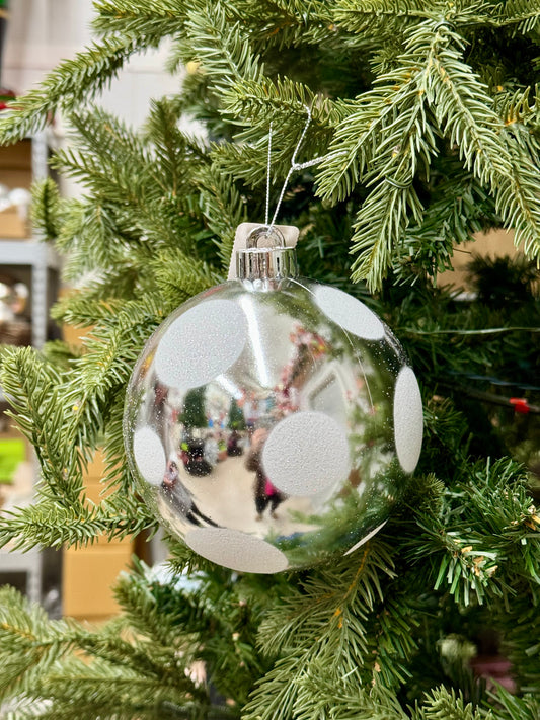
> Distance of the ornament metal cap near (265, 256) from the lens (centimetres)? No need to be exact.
30 cm
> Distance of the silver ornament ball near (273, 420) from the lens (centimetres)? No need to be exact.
27 cm
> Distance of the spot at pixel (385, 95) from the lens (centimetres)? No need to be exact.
30 cm
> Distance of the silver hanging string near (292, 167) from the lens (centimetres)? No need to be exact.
31 cm
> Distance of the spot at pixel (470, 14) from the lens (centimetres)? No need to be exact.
30 cm
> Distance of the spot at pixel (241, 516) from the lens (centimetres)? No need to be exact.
27 cm
